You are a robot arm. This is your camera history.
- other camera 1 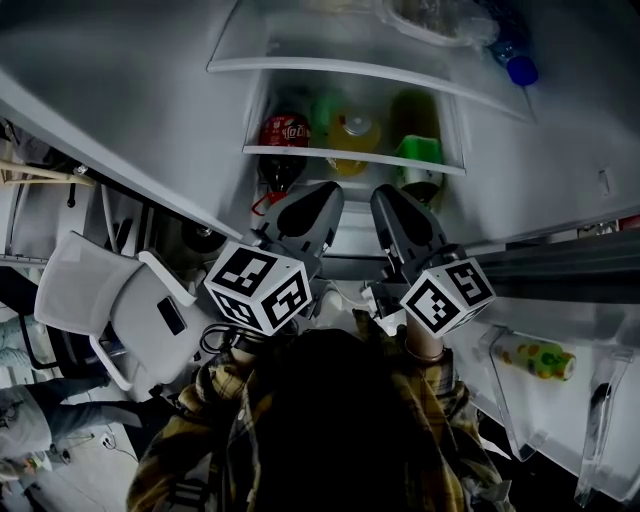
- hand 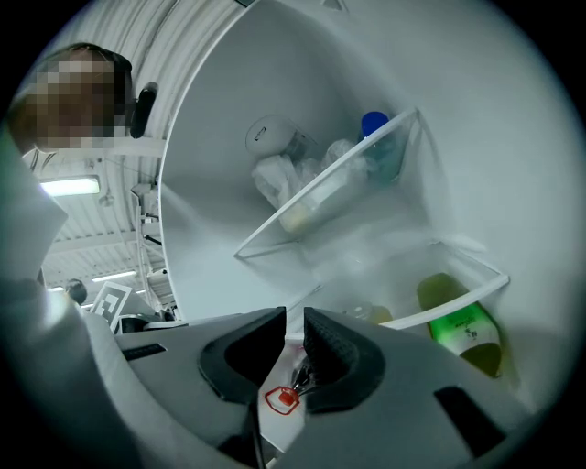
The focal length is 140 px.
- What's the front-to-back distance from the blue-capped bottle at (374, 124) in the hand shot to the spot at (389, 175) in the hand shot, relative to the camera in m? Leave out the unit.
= 0.132
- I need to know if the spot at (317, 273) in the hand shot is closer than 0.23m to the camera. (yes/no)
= no
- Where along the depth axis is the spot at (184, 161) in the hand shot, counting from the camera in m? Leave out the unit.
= 0.236
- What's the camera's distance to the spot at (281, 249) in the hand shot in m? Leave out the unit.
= 0.449
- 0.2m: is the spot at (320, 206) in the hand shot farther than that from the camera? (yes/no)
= yes
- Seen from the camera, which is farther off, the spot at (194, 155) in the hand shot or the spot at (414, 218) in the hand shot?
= spot at (414, 218) in the hand shot
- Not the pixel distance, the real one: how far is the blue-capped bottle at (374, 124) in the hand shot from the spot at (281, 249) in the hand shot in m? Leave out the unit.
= 0.392
